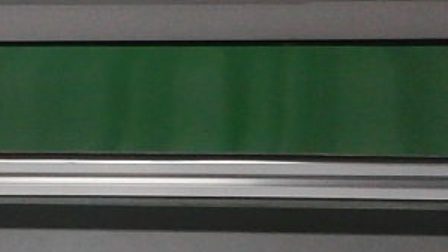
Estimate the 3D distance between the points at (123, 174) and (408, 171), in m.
0.139
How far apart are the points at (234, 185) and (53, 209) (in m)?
0.130
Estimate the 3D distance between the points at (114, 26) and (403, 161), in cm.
39.8
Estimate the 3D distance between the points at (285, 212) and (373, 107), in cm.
8.2
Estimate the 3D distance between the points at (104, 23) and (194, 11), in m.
0.086
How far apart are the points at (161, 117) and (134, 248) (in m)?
0.073
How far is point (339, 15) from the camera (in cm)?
67.9
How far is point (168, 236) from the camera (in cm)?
41.4
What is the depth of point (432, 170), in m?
0.356
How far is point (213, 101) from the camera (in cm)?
41.2
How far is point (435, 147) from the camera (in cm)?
35.6
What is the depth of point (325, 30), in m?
0.686
